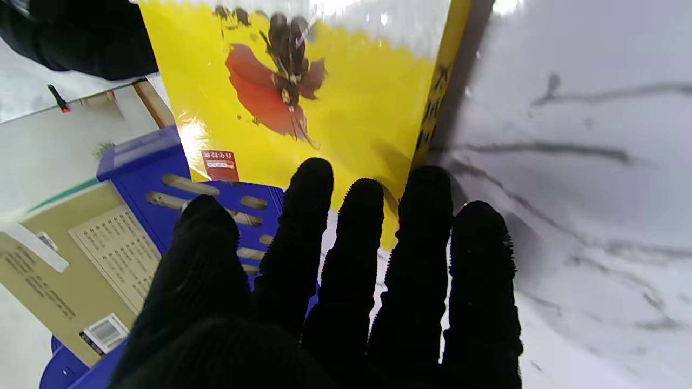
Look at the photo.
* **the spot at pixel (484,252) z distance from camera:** 8.9 cm
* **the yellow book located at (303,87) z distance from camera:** 11.4 cm
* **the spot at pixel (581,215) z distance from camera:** 8.4 cm
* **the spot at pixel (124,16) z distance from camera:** 16.0 cm
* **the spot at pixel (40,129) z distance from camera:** 88.3 cm
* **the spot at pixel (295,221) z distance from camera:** 9.6 cm
